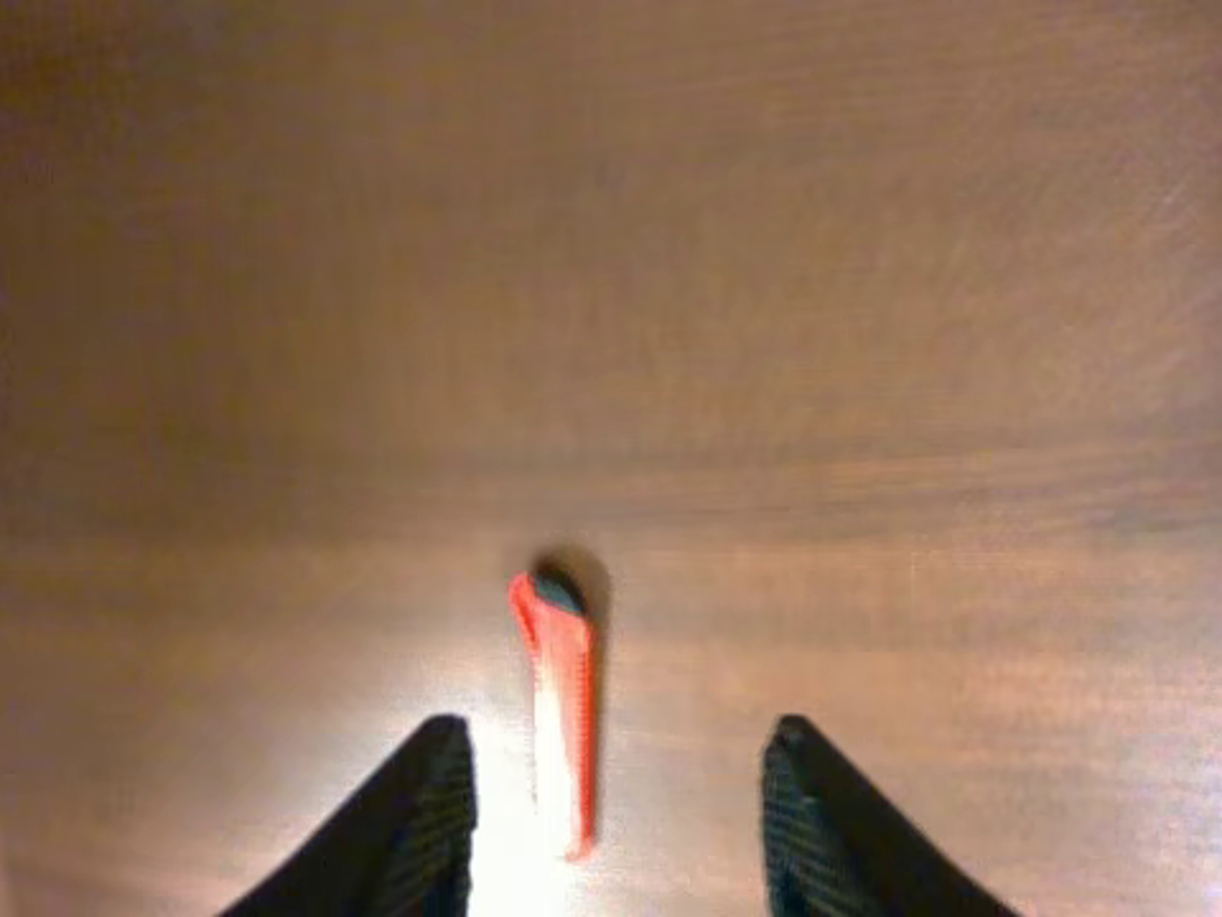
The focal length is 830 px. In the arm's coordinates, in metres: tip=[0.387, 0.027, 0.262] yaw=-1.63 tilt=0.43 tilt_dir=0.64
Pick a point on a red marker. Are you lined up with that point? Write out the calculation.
Red marker: pixel (561, 640)
Going straight down, the gripper lands at: (807, 464)
Gap right in the image ≈ -0.108 m
Gap up in the image ≈ -0.086 m
Image right, in the arm's axes = (cos(yaw), sin(yaw)) = (cos(-1.63), sin(-1.63)) = (-0.059, -0.998)
Image up, in the arm's axes = (-sin(yaw), cos(yaw)) = (0.998, -0.059)
Move = gap right × image right + gap up × image up = -0.108 × (-0.059, -0.998) + (-0.086) × (0.998, -0.059) = (-0.079, 0.113) m
New position = tip + move = (0.387, 0.027) + (-0.079, 0.113) = (0.308, 0.140) m
Distance to move = √((-0.079)² + 0.113²) = 0.138 m
Lined up (within 0.02 m)? 0.138 ≥ 0.02, so no
